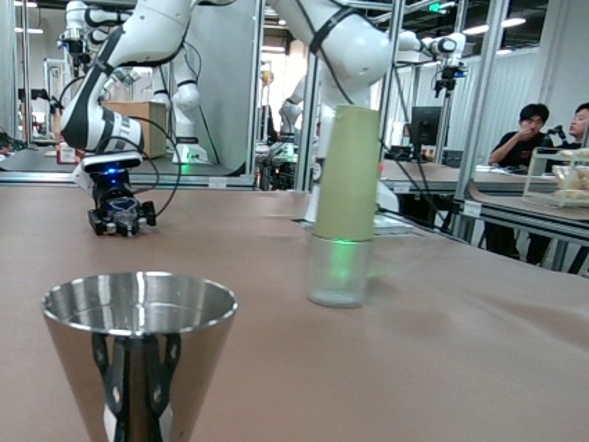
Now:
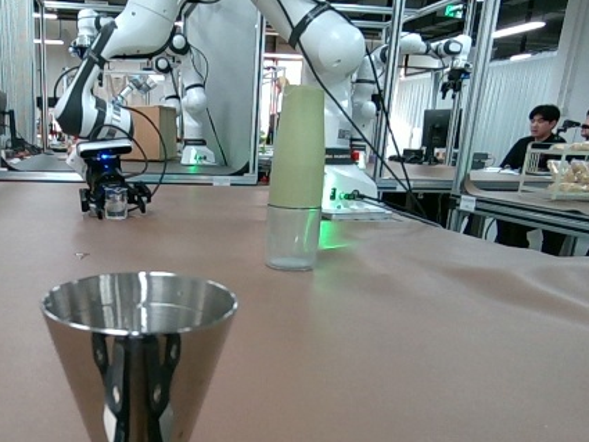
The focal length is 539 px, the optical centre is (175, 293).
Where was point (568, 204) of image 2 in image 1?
[576, 211]
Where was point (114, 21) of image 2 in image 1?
[120, 24]
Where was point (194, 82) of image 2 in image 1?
[187, 78]
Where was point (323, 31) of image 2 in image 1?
[348, 37]
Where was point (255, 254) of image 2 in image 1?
[291, 283]
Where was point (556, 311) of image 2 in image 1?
out of view
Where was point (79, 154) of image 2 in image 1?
[84, 168]
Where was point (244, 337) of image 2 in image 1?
[325, 410]
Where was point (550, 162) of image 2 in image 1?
[556, 168]
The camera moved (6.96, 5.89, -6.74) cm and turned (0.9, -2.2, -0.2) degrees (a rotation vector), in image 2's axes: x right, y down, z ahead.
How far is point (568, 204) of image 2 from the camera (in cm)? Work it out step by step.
Same point in image 1: (576, 211)
Lens distortion: small
Corrected for the turn = (576, 211) rotated by (-0.9, 2.2, 0.2) degrees = (608, 219)
Disparity in x = 608 - 568 = 40 px
Pixels from centre = 608 - 175 = 433 px
Depth = (focal length * move right - pixels from centre * move ahead) / disparity = (539 * 6.96 - 433 * (-6.74)) / 40 = (3751.44 - (-2918.42)) / 40 = 6669.86 / 40 = 166.7 cm
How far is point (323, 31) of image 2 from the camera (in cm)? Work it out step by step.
Same point in image 1: (348, 37)
Lens distortion: small
Corrected for the turn = (348, 37) rotated by (-0.9, 2.2, 0.2) degrees = (371, 45)
Disparity in x = 371 - 323 = 48 px
Pixels from centre = 371 - 175 = 196 px
Depth = (focal length * move right - pixels from centre * move ahead) / disparity = (539 * 6.96 - 196 * (-6.74)) / 48 = (3751.44 - (-1321.04)) / 48 = 5072.48 / 48 = 105.7 cm
